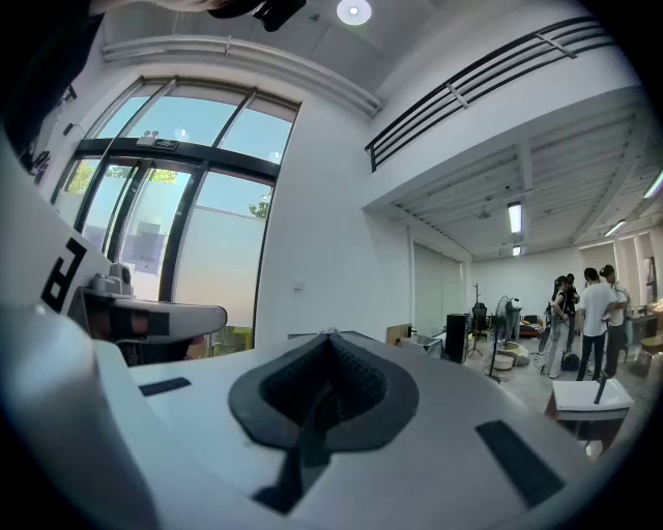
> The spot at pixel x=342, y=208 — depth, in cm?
approx. 195.8 cm
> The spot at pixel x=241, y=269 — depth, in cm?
approx. 152.0 cm
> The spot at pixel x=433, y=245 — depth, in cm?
approx. 333.4 cm
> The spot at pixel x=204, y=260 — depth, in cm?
approx. 134.8 cm
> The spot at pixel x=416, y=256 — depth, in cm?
approx. 306.5 cm
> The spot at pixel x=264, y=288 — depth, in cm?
approx. 135.5 cm
